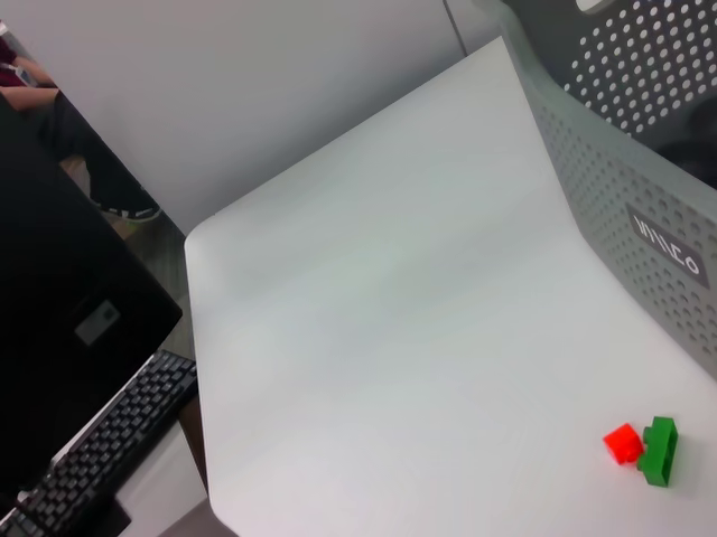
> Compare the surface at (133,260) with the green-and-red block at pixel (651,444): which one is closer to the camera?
The green-and-red block at pixel (651,444) is closer to the camera.
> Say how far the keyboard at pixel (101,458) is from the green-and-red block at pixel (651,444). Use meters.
It comes to 0.701 m.
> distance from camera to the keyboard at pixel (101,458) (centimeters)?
It's roughly 84.3 cm from the lens.
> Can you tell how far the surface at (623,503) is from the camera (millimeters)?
About 340 mm.
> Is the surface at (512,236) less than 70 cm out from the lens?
Yes
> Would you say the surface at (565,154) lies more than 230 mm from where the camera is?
Yes
